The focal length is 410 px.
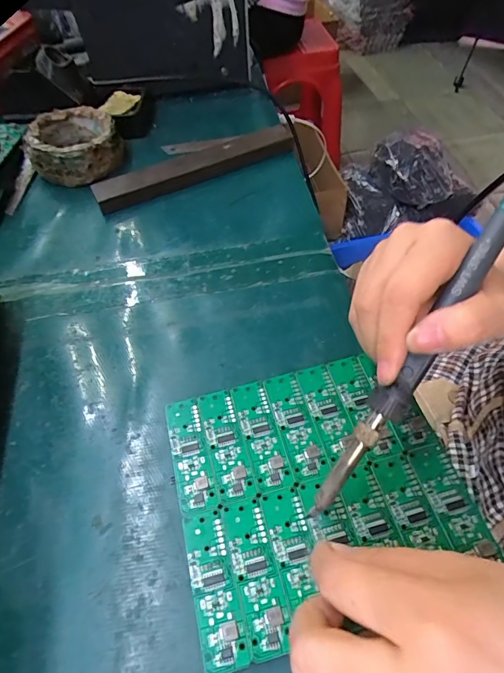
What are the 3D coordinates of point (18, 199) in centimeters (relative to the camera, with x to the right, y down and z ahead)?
(-22.3, -13.0, 39.1)

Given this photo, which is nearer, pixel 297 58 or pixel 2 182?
pixel 2 182

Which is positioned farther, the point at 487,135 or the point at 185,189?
the point at 487,135

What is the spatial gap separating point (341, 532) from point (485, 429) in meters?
0.177

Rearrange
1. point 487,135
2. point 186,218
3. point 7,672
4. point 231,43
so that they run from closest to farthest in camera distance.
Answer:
point 7,672 → point 186,218 → point 231,43 → point 487,135

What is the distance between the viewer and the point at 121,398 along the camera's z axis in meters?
0.275

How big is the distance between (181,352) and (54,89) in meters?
0.328

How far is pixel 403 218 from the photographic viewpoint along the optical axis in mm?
1061

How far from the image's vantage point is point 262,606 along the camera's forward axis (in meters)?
0.193

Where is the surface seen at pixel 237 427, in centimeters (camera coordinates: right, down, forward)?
(-0.9, 5.5, 24.7)

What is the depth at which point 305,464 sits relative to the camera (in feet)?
0.761

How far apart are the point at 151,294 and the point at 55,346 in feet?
0.263

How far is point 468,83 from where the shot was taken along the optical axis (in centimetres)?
191.2

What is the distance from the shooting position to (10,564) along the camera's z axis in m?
0.219

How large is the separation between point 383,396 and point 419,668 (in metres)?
0.103

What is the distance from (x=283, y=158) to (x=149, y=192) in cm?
14.5

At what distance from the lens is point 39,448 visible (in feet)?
0.842

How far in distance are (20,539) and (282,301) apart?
224mm

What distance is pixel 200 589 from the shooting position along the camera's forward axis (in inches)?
7.82

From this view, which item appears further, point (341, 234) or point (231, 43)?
point (341, 234)

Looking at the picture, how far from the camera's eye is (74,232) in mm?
371

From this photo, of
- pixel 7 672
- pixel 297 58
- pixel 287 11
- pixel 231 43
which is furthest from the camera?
pixel 297 58

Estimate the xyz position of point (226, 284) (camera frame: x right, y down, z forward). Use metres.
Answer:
(-0.021, -0.042, 0.328)
